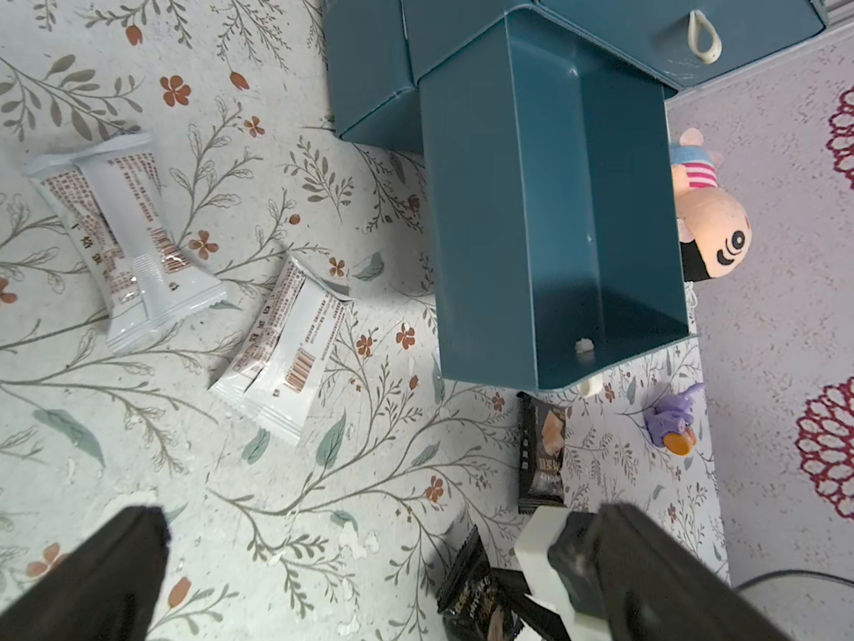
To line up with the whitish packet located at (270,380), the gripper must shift left.
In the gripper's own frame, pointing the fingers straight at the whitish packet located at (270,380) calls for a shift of 6 centimetres left and 7 centimetres down.
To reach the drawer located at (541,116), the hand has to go right.
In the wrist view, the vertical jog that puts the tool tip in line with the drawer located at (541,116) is 2 centimetres up.
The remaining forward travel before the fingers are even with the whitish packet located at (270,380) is 13 centimetres.
